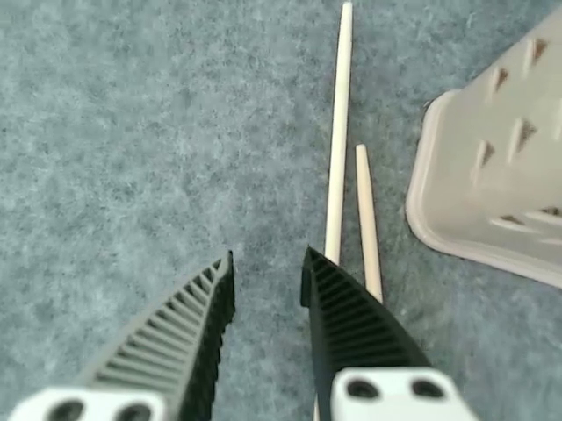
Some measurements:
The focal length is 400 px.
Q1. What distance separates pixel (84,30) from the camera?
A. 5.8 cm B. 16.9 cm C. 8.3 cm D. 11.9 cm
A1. B

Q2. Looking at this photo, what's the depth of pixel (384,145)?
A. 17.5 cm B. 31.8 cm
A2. A

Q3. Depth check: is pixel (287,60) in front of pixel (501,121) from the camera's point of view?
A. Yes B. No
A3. B

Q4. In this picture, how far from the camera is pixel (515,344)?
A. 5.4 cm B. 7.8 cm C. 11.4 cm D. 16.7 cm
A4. D

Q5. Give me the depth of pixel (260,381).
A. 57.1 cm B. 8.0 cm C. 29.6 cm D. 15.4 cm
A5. D

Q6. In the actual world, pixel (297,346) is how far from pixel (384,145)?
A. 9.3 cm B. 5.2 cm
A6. A

